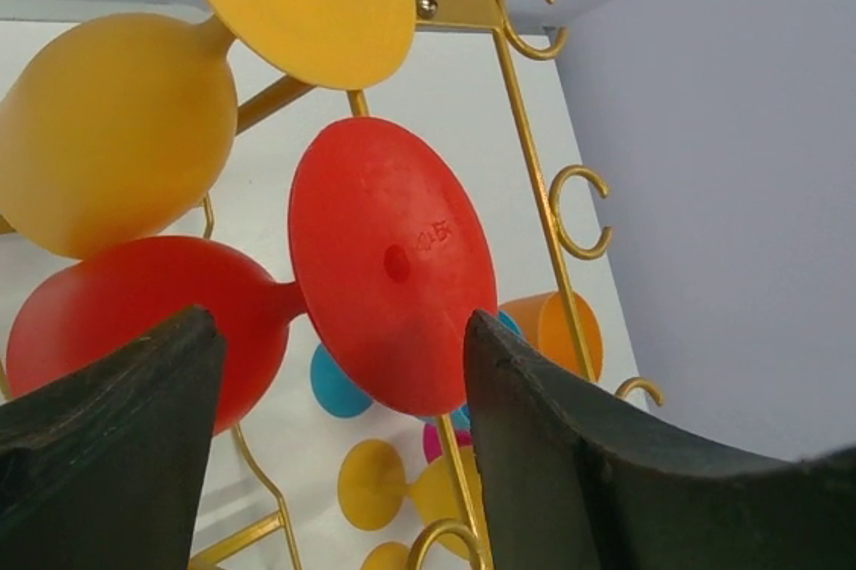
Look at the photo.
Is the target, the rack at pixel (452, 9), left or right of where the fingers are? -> right
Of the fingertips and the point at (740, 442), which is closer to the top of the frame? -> the fingertips
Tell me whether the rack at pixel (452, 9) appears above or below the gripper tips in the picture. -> above
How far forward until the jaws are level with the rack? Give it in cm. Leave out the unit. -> 11.3
